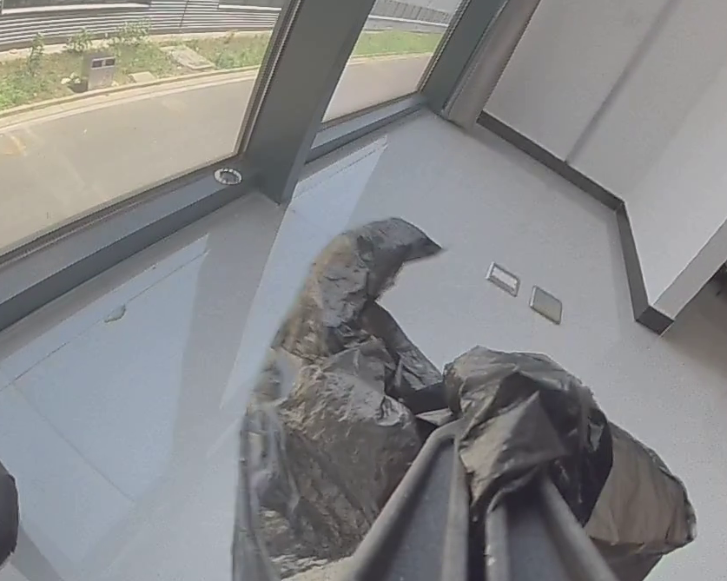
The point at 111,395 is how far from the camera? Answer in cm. That's 72.7 cm.
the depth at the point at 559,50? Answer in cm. 219.3 cm.
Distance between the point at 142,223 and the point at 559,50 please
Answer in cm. Straight line: 239.1 cm.
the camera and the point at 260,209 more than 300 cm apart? no
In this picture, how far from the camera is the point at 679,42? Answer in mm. Around 1861 mm.
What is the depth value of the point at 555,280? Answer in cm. It's roughly 159.1 cm from the lens.
